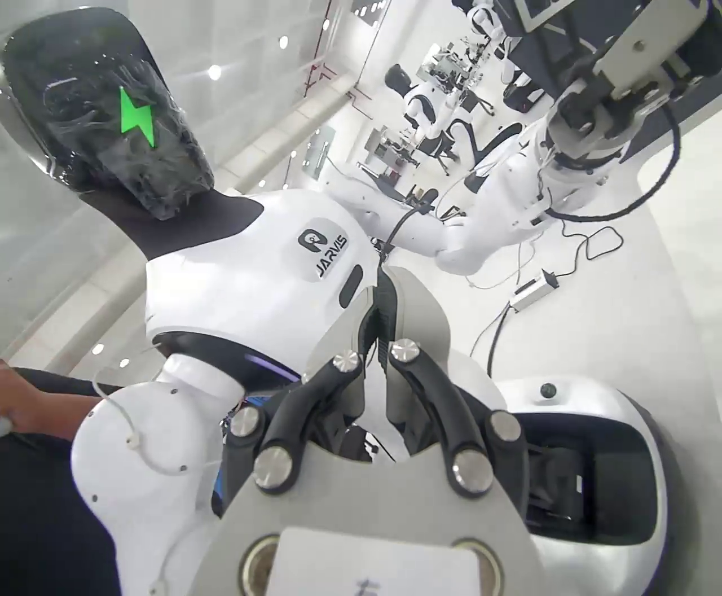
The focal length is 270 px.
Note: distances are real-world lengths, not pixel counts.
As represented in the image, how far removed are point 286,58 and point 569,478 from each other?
21.312ft

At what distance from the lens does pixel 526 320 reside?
1479mm

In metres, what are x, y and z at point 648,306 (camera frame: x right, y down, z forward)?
(1.071, 0.079, 1.016)

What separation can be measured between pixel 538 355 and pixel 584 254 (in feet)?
1.956

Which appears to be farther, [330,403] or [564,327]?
[564,327]

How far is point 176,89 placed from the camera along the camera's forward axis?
11.003 feet

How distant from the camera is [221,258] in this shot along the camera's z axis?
0.303 meters

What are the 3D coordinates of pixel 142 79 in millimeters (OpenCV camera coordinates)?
(-245, -220, 264)

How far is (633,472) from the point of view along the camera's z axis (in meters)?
0.615

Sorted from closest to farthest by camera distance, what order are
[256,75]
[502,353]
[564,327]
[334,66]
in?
[564,327] < [502,353] < [256,75] < [334,66]

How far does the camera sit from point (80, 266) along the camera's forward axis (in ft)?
9.812

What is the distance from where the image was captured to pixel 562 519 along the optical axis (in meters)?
0.663

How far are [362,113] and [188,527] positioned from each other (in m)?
7.046

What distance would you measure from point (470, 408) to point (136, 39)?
45.5 centimetres

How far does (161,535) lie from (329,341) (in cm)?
28.1

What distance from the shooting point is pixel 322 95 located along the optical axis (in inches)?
225.94

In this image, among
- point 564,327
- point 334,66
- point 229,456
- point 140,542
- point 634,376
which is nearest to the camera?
point 229,456

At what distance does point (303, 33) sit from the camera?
15.379ft

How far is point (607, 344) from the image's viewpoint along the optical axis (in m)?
1.068

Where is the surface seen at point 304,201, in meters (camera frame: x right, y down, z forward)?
(-0.089, -0.117, 0.370)

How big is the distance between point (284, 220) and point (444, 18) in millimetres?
6199

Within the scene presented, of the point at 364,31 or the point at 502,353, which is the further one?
the point at 364,31

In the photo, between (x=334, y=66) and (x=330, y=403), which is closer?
(x=330, y=403)
